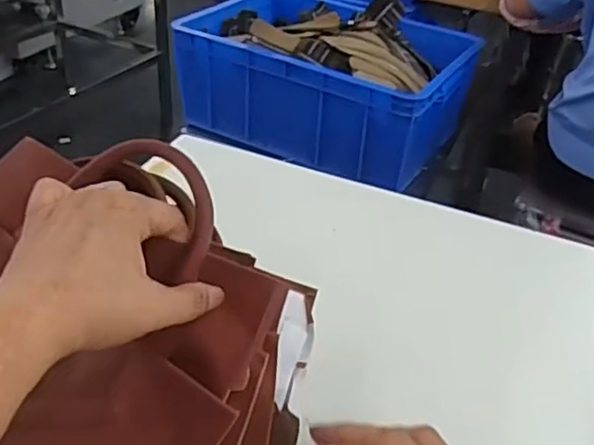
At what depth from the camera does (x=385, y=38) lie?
1.220 meters

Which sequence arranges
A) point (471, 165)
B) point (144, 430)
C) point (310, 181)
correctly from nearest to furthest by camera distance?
point (144, 430), point (310, 181), point (471, 165)

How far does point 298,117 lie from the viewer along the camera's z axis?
115.6cm

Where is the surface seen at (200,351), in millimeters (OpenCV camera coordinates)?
(-57, 76, 383)

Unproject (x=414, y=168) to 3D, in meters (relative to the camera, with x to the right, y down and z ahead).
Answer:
(0.210, -0.097, 1.148)

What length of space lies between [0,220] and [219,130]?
0.845 m

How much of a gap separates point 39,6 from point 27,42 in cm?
16.5

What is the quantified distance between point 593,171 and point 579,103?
0.405 feet

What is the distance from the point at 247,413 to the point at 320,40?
85.2 centimetres

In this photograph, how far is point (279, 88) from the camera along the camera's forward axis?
1146mm

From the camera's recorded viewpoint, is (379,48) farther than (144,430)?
Yes

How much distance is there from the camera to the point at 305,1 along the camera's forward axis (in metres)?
1.386

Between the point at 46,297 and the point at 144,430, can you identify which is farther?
the point at 144,430

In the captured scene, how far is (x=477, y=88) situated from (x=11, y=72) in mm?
1696

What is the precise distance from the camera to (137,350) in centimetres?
38.9

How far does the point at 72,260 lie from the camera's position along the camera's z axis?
1.046ft

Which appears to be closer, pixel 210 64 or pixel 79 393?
pixel 79 393

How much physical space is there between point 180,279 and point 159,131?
1.965 metres

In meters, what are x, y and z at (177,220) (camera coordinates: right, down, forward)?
(-0.070, -0.001, 0.381)

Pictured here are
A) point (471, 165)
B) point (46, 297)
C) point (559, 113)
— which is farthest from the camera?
point (471, 165)

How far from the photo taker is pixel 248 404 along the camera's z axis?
38.7 cm

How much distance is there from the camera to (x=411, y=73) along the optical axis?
46.06 inches

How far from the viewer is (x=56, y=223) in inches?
13.17
